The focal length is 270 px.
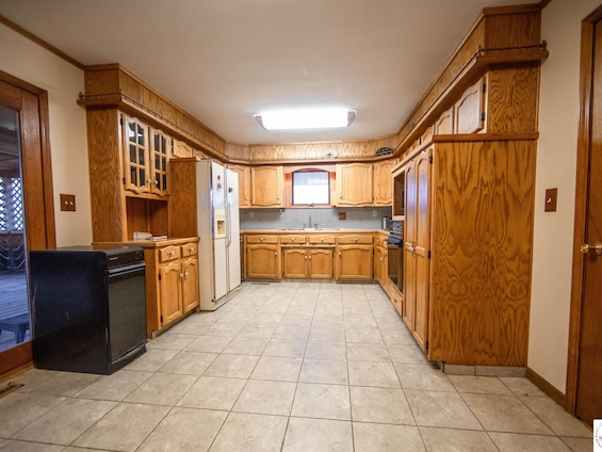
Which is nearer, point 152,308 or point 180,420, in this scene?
point 180,420

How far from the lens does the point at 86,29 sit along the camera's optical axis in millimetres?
1926

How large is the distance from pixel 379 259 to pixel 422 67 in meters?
2.66

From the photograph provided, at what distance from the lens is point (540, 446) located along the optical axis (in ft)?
4.46

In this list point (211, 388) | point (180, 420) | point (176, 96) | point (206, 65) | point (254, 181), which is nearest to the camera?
point (180, 420)

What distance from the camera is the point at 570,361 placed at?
5.26ft

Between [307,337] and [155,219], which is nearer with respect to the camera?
[307,337]

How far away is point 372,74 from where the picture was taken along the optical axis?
268cm

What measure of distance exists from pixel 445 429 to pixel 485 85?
218 centimetres

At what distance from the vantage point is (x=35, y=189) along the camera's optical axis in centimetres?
201

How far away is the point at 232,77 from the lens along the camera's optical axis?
2.65m

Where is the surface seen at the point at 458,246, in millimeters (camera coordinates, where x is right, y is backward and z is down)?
(1085, -1943, 145)

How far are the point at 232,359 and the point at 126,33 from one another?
8.67ft

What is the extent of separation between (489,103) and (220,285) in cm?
316

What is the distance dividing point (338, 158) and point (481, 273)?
327 cm

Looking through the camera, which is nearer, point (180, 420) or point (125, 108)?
point (180, 420)

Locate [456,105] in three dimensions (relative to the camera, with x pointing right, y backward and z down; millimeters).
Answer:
(1347, -2445, -1054)

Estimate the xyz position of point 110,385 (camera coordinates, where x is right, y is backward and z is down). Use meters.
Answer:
(-1.29, -1.76, 1.08)

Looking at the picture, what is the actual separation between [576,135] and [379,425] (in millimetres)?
1910

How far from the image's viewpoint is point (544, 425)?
1.49m

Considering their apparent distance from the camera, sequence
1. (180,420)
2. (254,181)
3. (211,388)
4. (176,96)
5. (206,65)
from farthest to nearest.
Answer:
(254,181)
(176,96)
(206,65)
(211,388)
(180,420)

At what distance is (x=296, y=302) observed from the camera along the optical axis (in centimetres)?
361

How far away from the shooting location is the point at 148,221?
3.28 m
